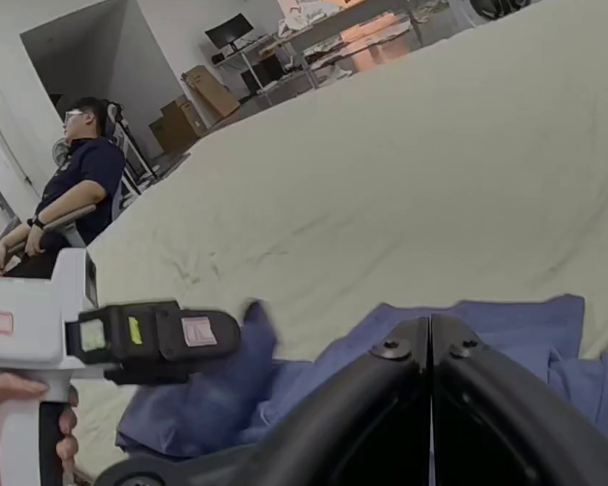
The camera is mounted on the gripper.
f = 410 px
Of the spot at pixel [200, 98] and the spot at pixel [253, 140], the camera is farther from the spot at pixel [200, 98].
Of the spot at pixel [450, 260] and the spot at pixel [189, 170], the camera is farther from the spot at pixel [189, 170].
Of the spot at pixel [512, 255] and the spot at pixel [297, 145], the camera is farther from the spot at pixel [297, 145].
In the real scene, the spot at pixel [522, 205] and the spot at pixel [189, 170] are separated by 103.8cm, point to point.
The spot at pixel [522, 205] lies at roughly 34.6cm from the camera.
Measured in 3D, the distance from the spot at pixel [253, 140] to the spot at pixel [512, 255] is 88.8cm.
The direct distance between the spot at pixel [450, 260] and the spot at pixel [297, 145] works out to 56.7cm.
